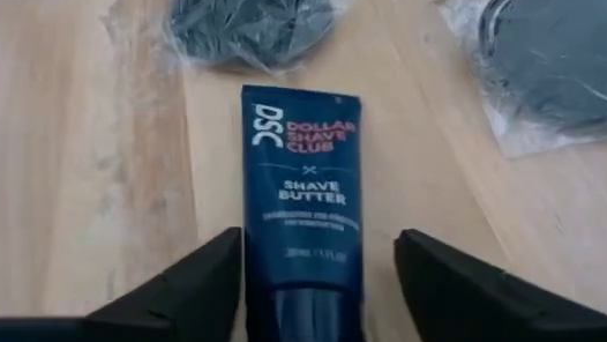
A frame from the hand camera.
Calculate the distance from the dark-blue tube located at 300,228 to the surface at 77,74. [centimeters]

roughly 11 centimeters

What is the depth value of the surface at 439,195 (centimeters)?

roughly 12 centimeters

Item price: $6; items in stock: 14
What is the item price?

$6

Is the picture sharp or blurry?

The picture is somewhat blurry, and the smallest print is hard to read.

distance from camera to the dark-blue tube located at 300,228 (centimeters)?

roughly 10 centimeters

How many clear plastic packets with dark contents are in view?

Two

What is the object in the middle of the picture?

A tube of shave butter

